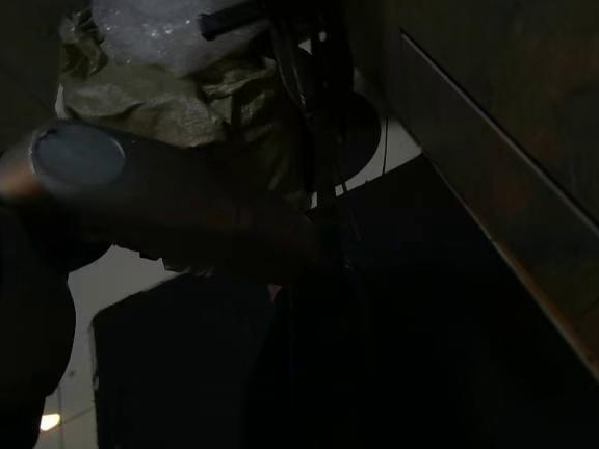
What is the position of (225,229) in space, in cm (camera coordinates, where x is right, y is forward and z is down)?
(-5.7, 32.0, 0.3)

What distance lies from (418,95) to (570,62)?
15.68 inches

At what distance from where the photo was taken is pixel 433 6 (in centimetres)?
55.0

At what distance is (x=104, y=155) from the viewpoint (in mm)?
265

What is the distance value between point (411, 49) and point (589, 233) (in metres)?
0.395

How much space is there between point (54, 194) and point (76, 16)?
778mm

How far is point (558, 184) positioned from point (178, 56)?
0.603 meters

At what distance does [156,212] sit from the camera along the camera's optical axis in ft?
0.920

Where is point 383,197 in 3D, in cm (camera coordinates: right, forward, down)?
(18.1, 90.8, -5.8)

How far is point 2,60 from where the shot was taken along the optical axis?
0.911 meters

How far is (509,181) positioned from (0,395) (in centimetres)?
59.8

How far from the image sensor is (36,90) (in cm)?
98.9

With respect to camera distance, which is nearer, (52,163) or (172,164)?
(52,163)

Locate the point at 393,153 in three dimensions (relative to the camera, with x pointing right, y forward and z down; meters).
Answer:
(0.215, 0.957, -0.164)

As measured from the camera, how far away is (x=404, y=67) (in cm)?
75.4

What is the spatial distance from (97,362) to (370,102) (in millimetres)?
869

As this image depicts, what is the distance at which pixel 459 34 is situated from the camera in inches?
20.54

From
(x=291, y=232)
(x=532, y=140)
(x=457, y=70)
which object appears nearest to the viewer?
(x=291, y=232)

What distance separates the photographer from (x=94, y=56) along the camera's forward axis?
824mm

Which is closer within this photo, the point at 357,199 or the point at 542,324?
the point at 542,324

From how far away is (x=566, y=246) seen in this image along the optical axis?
0.523 m

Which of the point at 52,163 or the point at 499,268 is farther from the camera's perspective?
the point at 499,268

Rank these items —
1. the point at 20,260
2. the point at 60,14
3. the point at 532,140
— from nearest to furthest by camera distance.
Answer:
the point at 20,260 → the point at 532,140 → the point at 60,14
